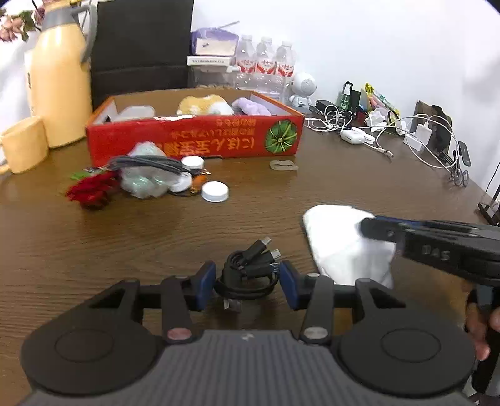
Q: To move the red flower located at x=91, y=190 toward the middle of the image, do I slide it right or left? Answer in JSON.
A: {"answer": "right"}
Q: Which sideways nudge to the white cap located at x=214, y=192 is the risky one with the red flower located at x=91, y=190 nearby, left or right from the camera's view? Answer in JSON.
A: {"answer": "left"}
